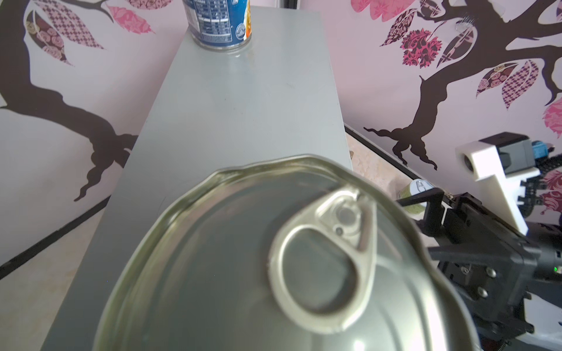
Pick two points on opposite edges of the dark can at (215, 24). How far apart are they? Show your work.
Real span ≈ 7.9 cm
Opposite edges: (188, 24), (250, 24)
Apparent span = 250 − 188 = 62 px
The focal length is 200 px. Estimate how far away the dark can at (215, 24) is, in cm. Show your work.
Distance from the camera = focal length × real span ÷ apparent span = 200 × 7.9 ÷ 62 = 25.5 cm
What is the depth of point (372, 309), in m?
0.100
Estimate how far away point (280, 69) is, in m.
0.258
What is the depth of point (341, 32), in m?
0.575
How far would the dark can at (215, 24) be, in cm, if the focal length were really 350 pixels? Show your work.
Distance from the camera = focal length × real span ÷ apparent span = 350 × 7.9 ÷ 62 = 44.6 cm
